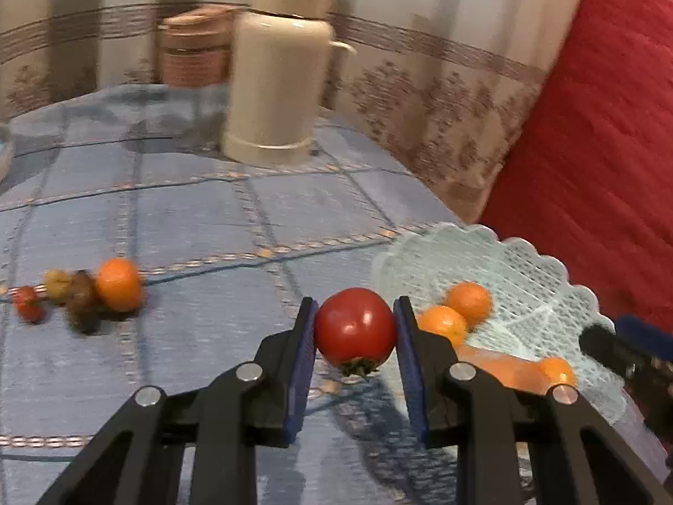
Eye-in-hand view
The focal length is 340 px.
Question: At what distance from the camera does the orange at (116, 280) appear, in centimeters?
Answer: Looks like 18.8 cm.

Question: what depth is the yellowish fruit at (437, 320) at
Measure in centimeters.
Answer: Roughly 22.4 cm.

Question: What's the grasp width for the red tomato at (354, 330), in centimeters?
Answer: roughly 2.8 cm

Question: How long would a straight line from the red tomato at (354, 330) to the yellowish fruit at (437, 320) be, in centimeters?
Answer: Approximately 13.7 cm.

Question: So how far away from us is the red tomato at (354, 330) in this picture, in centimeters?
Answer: It's about 10.5 cm away.

